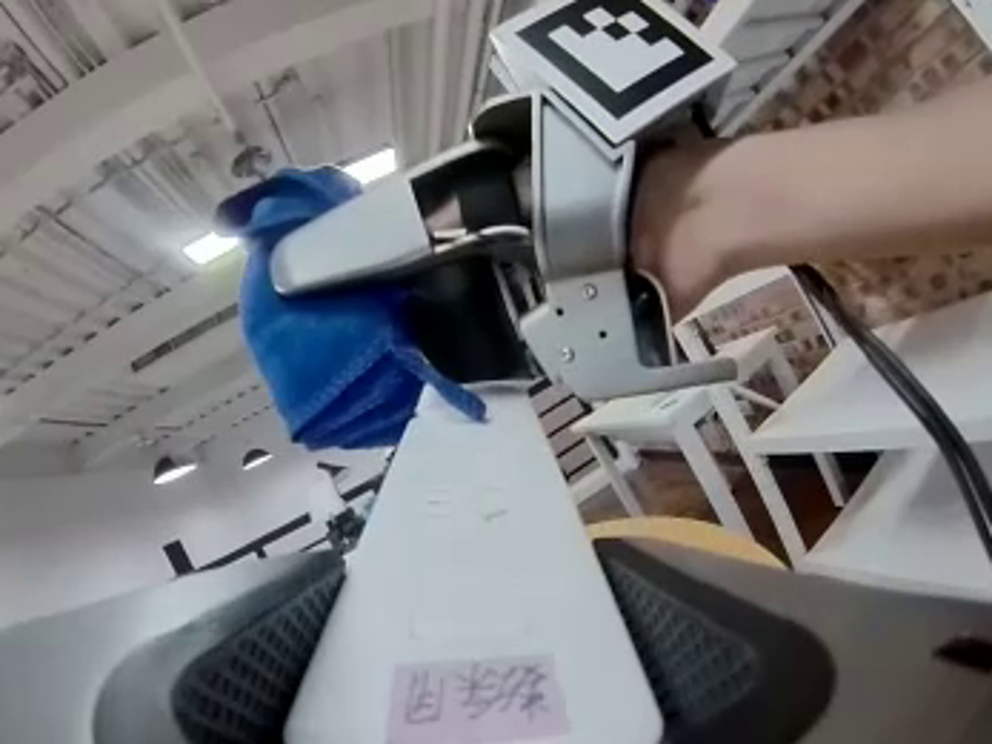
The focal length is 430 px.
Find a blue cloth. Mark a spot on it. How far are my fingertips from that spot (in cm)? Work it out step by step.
Where the fingertips would meet: at (478, 539), depth ≈ 11.0 cm
Blue cloth: at (344, 370), depth ≈ 16.6 cm
Forward = object depth - fingertip depth = 16.6 - 11.0 = 5.6 cm
Right of the fingertips ≈ -4.9 cm
Down from the fingertips ≈ -4.2 cm
Distance = √(forward² + right² + down²) = √(5.6² + (-4.9)² + (-4.2)²) = 8.5 cm
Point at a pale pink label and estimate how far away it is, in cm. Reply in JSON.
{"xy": [501, 699], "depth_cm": 6.0}
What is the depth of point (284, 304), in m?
0.172
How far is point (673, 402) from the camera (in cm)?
138.7
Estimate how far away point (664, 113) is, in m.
0.115
